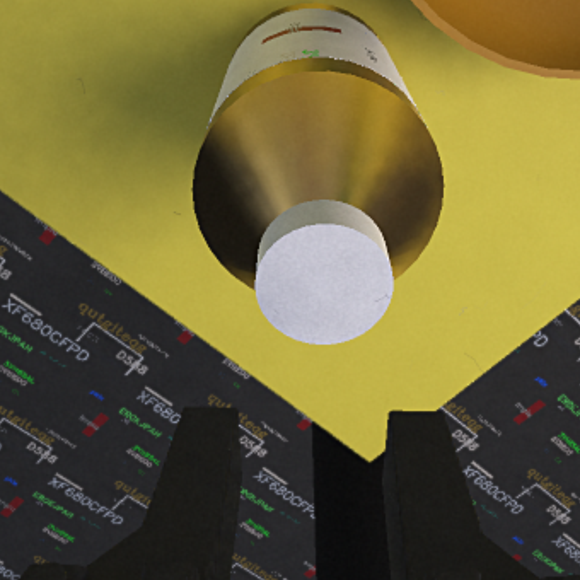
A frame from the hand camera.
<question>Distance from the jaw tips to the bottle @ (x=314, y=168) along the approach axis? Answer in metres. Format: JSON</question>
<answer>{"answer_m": 0.070}</answer>
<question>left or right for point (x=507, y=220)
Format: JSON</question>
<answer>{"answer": "right"}</answer>
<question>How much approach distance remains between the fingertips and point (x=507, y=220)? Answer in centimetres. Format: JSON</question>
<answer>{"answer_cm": 20.8}</answer>
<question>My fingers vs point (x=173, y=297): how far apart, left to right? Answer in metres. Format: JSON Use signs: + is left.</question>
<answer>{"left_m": 0.068}</answer>
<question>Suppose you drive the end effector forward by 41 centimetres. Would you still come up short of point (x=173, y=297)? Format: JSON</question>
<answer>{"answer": false}</answer>
